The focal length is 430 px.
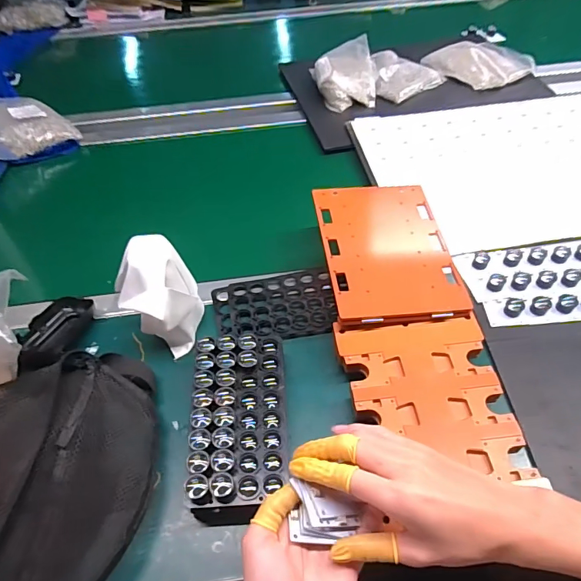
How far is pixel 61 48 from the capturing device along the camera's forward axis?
4.235 ft

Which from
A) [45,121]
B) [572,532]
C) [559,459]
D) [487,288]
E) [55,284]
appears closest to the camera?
[572,532]

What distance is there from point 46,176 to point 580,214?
0.935 m

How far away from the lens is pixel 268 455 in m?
0.405

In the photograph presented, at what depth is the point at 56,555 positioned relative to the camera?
0.361 m

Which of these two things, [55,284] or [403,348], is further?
[55,284]

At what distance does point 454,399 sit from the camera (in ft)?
1.451

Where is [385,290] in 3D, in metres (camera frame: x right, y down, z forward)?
(0.116, 0.006, 0.527)

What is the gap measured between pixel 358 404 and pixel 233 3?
1.238 metres

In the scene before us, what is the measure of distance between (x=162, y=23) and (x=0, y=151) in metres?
0.681

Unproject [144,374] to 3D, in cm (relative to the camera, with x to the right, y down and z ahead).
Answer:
(-17.1, 10.3, 50.1)

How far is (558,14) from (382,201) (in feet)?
5.267

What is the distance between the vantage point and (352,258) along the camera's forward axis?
0.560 m

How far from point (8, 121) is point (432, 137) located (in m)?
0.756

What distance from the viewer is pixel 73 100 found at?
195.4 centimetres

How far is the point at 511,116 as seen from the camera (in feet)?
2.812

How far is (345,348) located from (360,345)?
19 mm

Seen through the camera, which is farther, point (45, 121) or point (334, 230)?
point (45, 121)

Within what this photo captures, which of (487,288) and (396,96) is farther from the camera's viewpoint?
(396,96)

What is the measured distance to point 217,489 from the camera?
370mm

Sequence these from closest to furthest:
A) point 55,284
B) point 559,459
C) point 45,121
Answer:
point 559,459
point 45,121
point 55,284

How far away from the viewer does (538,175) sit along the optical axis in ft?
2.478

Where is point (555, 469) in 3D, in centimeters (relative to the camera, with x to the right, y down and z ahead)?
(27.3, 18.5, 41.2)
